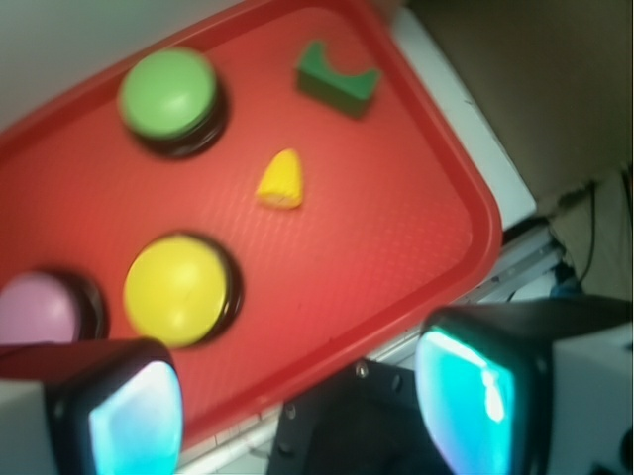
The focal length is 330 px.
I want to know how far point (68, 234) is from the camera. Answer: approximately 256 mm
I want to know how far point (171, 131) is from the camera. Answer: approximately 238 mm
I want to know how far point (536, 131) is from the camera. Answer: approximately 248 mm
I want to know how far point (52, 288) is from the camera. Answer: approximately 221 mm
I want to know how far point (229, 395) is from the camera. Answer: approximately 245 mm
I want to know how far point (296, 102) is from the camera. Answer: approximately 275 mm
